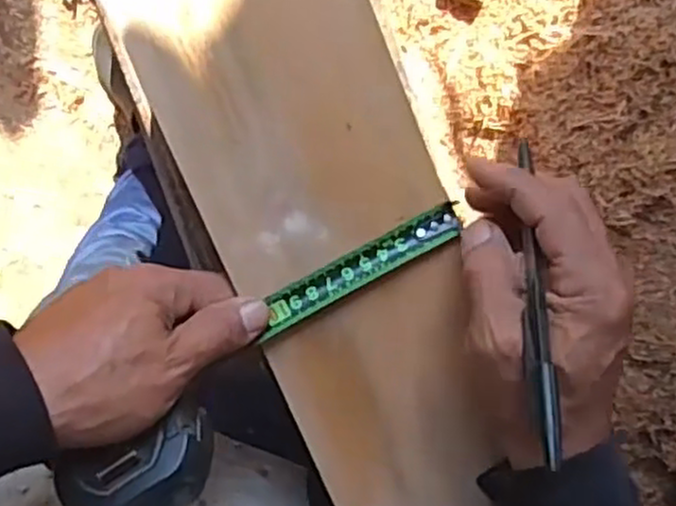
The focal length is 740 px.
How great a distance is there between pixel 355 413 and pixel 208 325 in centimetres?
10.0

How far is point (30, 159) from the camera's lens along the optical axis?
3.795 feet

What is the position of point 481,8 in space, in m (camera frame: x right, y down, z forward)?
(0.197, -0.339, 1.000)

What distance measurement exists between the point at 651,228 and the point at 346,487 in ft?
2.437

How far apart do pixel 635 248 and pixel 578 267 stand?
75.7 centimetres

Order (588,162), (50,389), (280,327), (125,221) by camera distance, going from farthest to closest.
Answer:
(588,162)
(125,221)
(280,327)
(50,389)

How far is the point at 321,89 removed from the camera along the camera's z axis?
1.121 feet

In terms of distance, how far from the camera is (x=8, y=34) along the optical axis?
108.2 cm

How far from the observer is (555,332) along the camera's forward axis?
31.8 centimetres

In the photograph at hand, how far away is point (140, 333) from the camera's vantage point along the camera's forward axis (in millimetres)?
303

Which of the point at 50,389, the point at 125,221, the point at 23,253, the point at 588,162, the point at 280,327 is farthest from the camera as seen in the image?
the point at 23,253

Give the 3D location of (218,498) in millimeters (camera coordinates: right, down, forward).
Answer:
(-68, 137, 425)

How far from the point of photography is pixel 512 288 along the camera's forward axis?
326 millimetres

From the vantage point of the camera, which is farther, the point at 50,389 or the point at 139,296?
the point at 139,296

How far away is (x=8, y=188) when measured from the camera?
117.1 centimetres

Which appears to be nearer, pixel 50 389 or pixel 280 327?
pixel 50 389

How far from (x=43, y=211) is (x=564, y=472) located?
1045 millimetres

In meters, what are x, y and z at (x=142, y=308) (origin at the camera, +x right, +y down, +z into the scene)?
(-0.083, 0.023, 0.311)

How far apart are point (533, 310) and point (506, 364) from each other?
0.084 feet

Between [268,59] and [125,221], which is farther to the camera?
[125,221]

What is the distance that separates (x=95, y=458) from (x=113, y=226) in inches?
20.70

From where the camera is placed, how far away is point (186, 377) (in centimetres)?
31.8

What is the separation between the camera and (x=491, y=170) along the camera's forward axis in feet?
1.108
